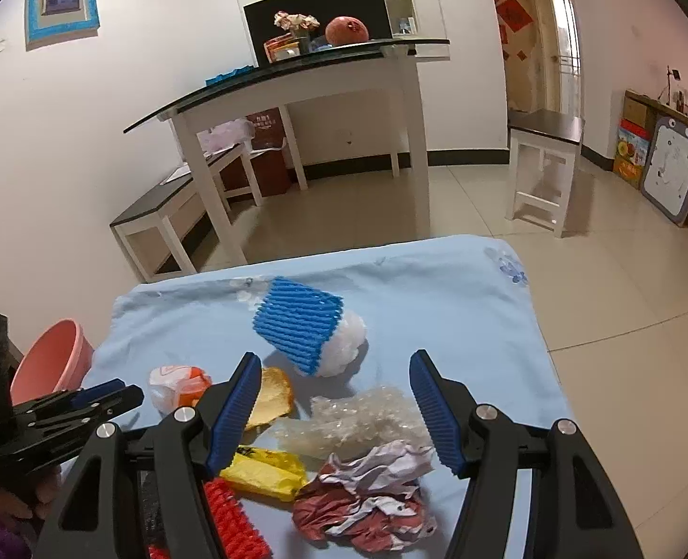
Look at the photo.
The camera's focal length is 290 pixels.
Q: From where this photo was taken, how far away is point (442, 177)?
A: 1.63 m
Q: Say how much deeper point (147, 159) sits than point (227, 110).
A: 0.50 m
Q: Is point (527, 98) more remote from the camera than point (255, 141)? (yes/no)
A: Yes
